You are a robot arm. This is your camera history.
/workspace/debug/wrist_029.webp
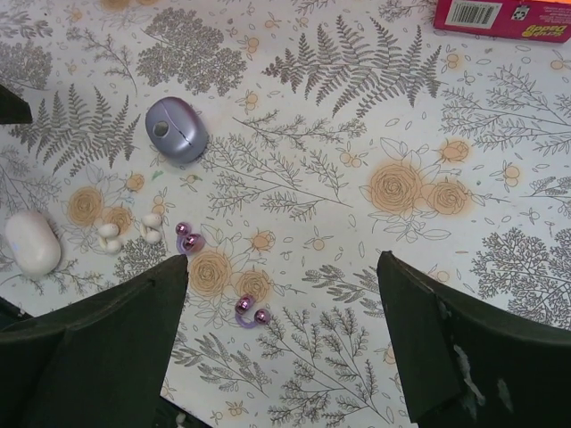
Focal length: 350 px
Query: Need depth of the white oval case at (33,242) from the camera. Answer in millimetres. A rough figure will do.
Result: 317
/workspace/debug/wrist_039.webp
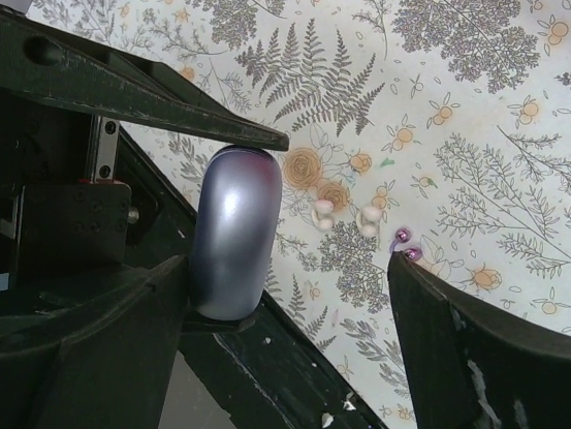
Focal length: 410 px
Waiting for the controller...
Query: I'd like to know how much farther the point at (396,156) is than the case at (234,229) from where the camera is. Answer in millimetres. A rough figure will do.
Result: 207
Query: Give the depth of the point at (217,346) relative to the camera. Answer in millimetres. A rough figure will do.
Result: 431
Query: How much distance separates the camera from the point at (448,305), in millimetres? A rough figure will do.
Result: 95
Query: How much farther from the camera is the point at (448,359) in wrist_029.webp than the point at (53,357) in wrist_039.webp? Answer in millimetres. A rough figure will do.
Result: 21
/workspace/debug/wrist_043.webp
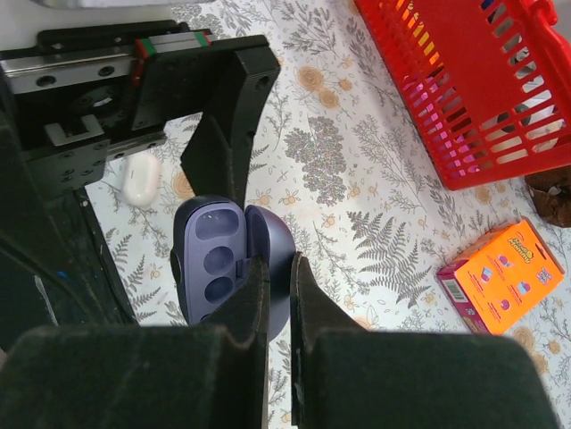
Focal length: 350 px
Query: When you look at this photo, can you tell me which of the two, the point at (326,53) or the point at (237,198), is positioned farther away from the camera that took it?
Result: point at (326,53)
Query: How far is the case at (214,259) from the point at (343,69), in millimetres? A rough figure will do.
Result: 469
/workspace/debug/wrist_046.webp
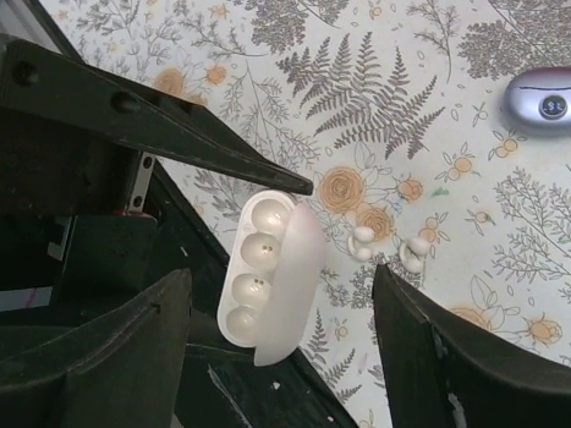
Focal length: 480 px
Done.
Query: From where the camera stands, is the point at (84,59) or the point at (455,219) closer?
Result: point at (455,219)
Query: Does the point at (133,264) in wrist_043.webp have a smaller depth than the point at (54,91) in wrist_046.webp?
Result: nope
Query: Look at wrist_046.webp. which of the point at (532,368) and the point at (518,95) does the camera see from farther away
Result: point at (518,95)
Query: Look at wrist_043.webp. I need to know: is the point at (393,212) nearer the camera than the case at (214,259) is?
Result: nope
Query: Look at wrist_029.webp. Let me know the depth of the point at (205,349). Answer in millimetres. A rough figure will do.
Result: 291
